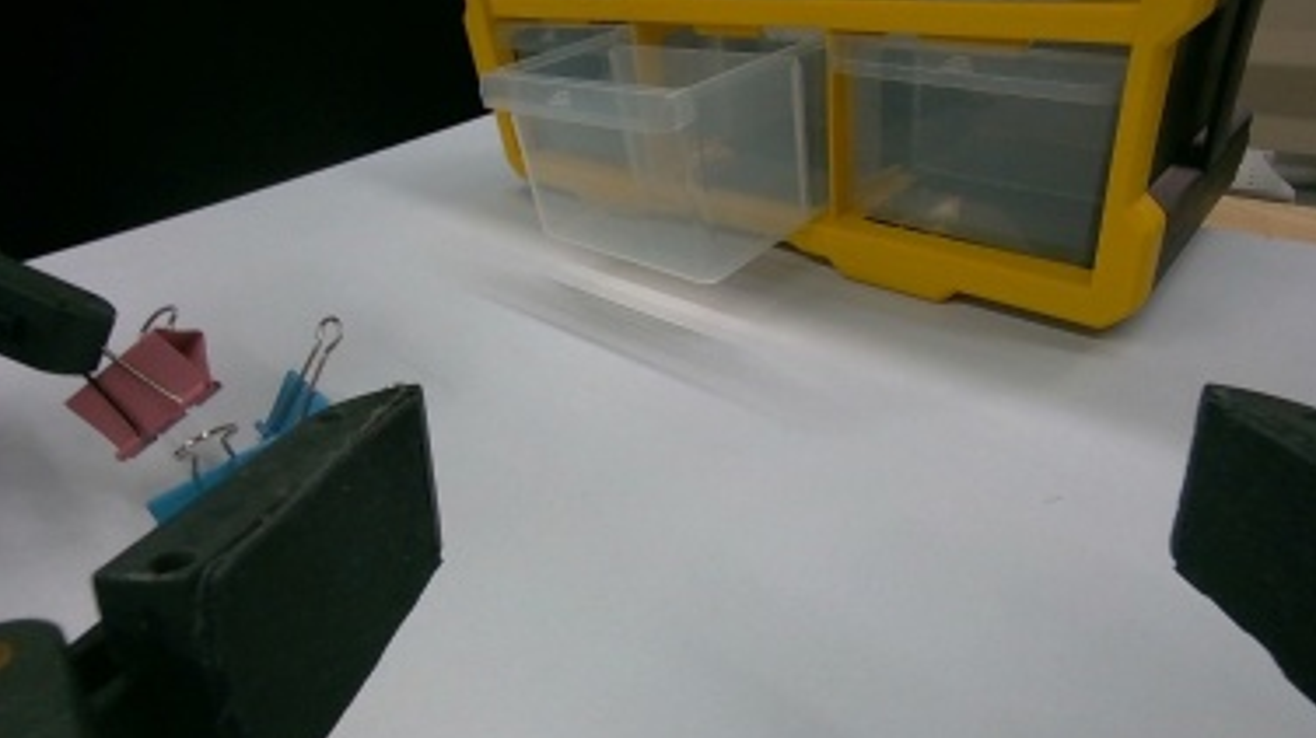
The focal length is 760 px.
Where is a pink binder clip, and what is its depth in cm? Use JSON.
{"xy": [134, 400], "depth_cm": 24.3}
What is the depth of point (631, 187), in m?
0.311
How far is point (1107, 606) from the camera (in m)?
0.193
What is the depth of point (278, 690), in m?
0.065
